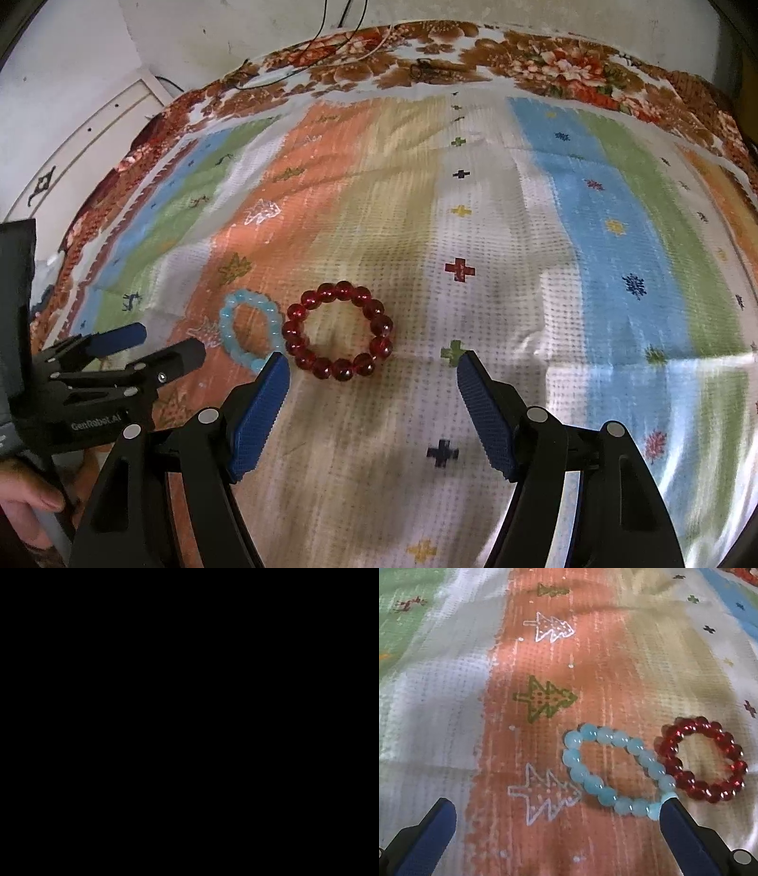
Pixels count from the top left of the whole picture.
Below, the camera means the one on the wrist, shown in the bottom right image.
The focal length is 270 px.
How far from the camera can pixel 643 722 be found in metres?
0.18

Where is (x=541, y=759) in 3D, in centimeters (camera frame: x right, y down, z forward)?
(-1.6, 2.2, 15.6)

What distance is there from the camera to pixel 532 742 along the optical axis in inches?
6.30

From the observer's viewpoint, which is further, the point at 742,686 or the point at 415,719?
the point at 742,686

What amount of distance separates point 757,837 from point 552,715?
0.18 metres

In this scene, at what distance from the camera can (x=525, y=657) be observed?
0.19m

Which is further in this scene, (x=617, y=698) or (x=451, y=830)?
(x=617, y=698)

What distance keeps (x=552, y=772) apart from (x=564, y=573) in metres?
0.23

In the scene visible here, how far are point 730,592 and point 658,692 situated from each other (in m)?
0.35

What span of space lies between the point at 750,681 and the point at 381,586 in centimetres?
41.8

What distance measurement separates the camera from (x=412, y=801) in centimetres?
12.4

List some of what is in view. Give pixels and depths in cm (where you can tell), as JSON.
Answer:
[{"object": "dark red bracelet", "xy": [702, 760]}, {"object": "striped cloth", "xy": [424, 661], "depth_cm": 17.1}, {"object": "pale blue bracelet", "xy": [614, 773]}]

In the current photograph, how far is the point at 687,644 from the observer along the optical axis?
242 mm

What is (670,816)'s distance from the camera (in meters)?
0.10

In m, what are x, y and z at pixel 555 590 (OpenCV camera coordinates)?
(-0.012, -0.133, 0.246)

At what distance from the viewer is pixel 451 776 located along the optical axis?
0.452ft

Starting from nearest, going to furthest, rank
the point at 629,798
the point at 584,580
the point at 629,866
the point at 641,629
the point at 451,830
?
1. the point at 451,830
2. the point at 629,866
3. the point at 629,798
4. the point at 641,629
5. the point at 584,580

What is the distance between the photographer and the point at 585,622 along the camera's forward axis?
0.23 m
